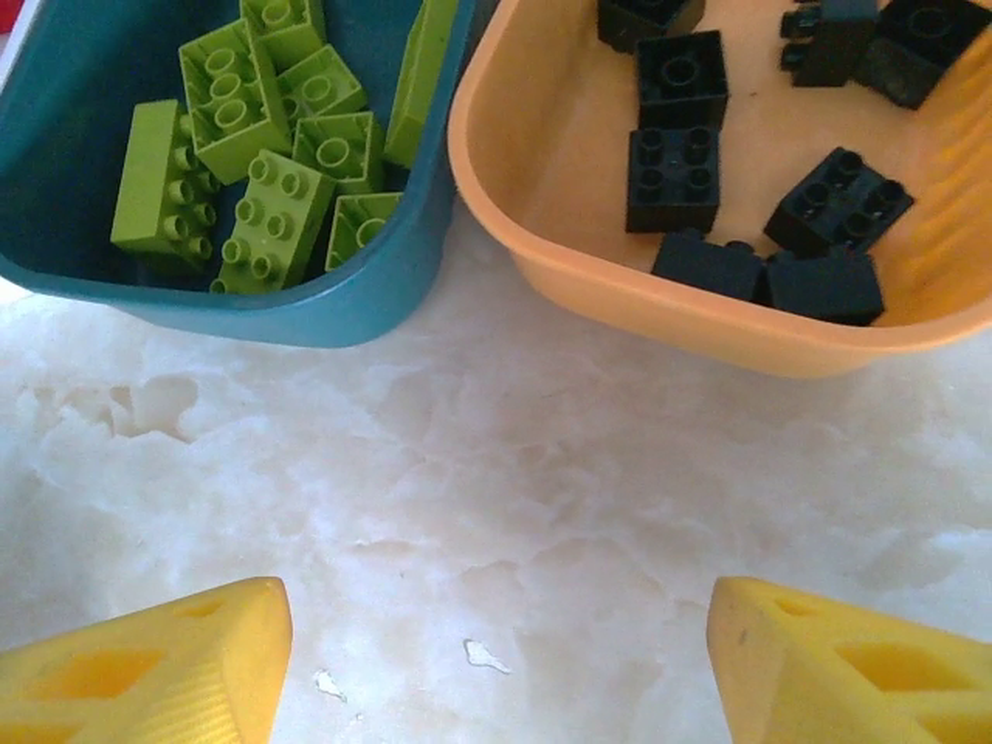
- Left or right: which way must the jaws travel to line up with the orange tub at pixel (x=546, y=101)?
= right
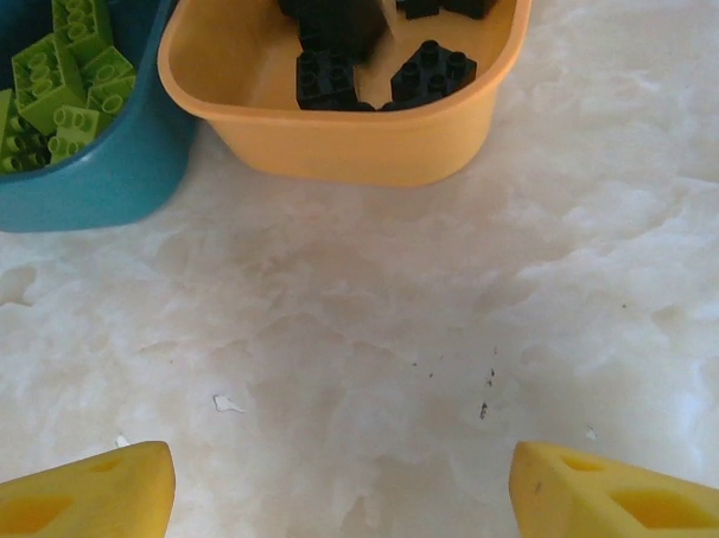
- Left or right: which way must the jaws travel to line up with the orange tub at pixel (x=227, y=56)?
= left
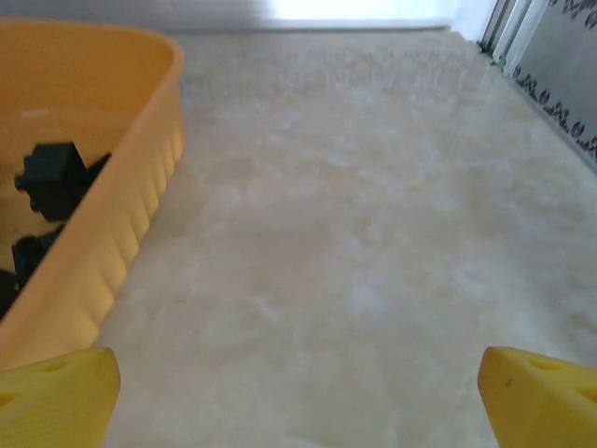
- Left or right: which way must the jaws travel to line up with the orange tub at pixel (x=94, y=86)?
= left
